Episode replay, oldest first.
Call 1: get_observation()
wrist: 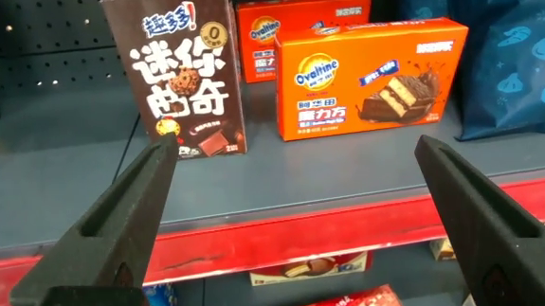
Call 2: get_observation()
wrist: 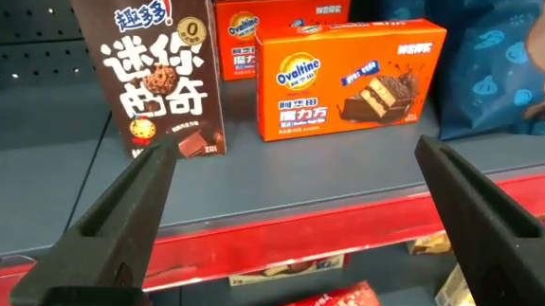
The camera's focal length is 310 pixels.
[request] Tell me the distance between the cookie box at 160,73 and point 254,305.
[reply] 50.4 centimetres
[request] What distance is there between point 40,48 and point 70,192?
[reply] 25.5 centimetres
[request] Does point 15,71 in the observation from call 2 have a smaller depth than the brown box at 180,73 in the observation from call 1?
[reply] Nope
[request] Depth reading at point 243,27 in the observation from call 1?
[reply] 39.4 centimetres
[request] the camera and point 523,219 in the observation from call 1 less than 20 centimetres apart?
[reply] Yep
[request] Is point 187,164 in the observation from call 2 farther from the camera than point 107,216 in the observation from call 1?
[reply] Yep
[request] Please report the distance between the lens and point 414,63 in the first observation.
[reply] 28.2 centimetres
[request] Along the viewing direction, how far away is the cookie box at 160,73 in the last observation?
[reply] 23.7 centimetres
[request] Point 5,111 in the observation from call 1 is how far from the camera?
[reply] 42.4 centimetres
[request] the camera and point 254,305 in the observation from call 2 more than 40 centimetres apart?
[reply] Yep
